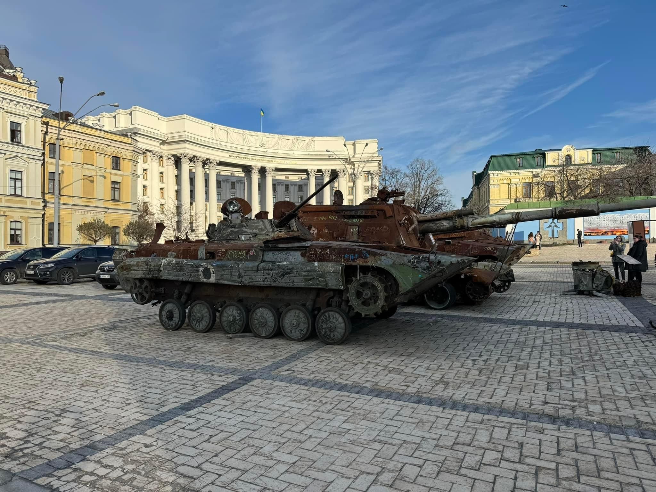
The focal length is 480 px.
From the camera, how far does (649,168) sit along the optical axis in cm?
2872

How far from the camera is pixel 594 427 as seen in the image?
4.29 metres

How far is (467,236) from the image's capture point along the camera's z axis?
51.7 feet

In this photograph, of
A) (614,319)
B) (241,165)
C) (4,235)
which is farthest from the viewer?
(241,165)

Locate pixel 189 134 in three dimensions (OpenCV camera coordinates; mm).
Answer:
(-18925, -15215, 65125)

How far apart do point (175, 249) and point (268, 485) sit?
21.3 feet

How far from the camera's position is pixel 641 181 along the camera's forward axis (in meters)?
29.5

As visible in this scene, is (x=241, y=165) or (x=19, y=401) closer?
(x=19, y=401)

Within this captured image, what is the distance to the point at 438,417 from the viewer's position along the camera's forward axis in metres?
4.55

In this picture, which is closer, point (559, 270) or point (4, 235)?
point (559, 270)

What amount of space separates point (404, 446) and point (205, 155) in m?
67.7

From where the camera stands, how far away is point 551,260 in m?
30.7

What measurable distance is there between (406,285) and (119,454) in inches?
172

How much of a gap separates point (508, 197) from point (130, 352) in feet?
198

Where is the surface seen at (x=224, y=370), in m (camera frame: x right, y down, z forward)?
(-1.36, 1.64, 6.27)

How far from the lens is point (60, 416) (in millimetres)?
4676

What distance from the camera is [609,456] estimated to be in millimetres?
3707

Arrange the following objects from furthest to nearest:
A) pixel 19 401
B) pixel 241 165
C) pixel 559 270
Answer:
pixel 241 165 > pixel 559 270 > pixel 19 401

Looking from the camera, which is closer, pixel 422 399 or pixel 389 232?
pixel 422 399

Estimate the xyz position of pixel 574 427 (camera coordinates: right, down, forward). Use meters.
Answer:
(2.21, 1.63, 4.29)

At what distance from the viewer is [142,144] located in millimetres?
62719

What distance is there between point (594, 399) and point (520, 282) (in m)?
14.7

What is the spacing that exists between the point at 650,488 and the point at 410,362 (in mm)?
3552
